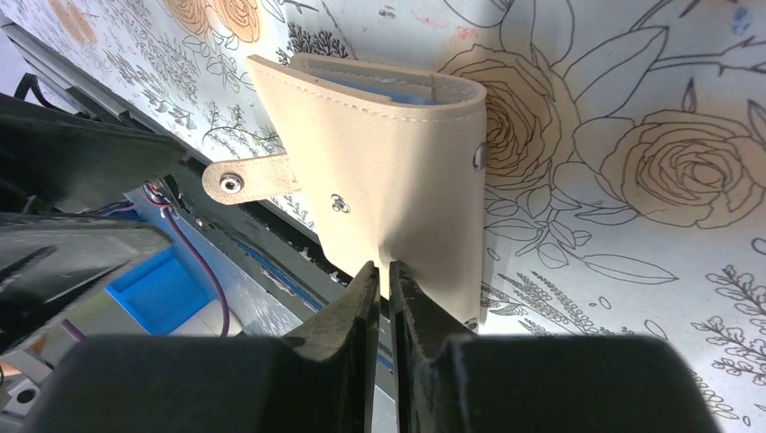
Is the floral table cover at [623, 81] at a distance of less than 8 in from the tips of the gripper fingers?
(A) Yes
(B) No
(A) Yes
